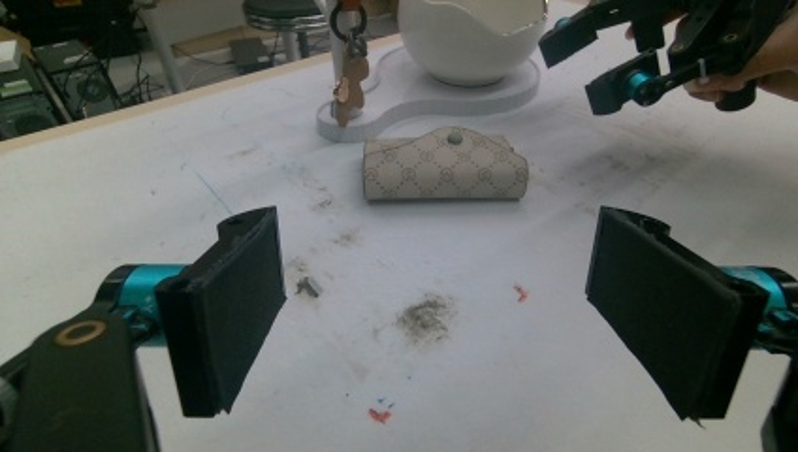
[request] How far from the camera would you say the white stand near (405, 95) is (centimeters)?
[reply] 37.6 cm
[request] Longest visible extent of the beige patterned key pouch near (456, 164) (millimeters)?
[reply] 105 mm
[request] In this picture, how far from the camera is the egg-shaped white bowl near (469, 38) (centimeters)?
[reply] 33.7 cm
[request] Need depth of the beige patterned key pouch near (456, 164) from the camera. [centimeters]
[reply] 26.5 cm
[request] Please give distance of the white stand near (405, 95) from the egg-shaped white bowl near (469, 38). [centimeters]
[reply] 7.4 cm
